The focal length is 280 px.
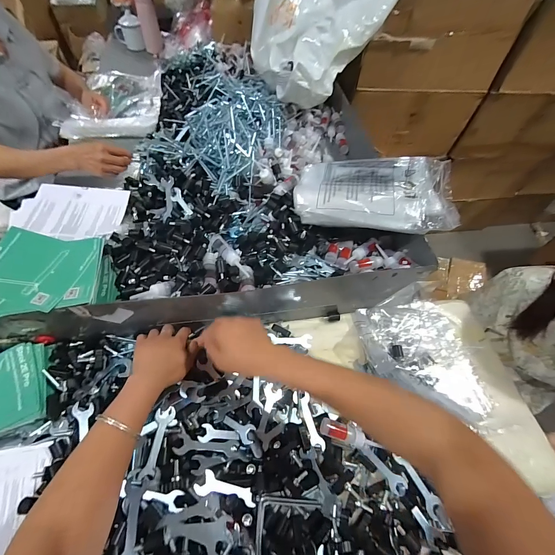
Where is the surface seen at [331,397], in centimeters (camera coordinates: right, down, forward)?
(6.3, 14.0, 33.2)

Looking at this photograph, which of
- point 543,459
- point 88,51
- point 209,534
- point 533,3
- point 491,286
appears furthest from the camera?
point 88,51

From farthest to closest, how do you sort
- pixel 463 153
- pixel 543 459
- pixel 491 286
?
pixel 463 153 > pixel 491 286 > pixel 543 459

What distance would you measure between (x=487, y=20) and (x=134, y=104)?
1.14m

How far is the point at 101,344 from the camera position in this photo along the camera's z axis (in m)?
0.51

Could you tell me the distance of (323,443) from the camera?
18.50 inches

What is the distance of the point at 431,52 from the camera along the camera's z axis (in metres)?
0.94

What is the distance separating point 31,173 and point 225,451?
736 mm

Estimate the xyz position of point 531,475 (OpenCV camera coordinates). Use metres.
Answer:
(0.424, 0.330, 0.475)

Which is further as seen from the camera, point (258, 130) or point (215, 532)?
point (258, 130)

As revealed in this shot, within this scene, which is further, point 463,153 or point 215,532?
point 463,153

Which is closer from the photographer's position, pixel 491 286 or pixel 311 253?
pixel 311 253

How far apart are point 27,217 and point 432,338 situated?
3.054 feet

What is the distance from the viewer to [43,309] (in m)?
0.43

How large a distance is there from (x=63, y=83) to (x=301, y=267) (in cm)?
101.8

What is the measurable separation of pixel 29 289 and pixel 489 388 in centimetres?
84.7

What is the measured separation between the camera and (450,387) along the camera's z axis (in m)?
0.55

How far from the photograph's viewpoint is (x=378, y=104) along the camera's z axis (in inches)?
40.83

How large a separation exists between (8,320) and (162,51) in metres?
1.22

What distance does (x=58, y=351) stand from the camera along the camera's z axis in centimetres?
49.4

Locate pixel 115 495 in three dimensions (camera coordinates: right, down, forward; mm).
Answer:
(-165, 221, 289)

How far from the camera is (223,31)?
41.37 inches

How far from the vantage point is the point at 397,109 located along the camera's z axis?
42.28 inches
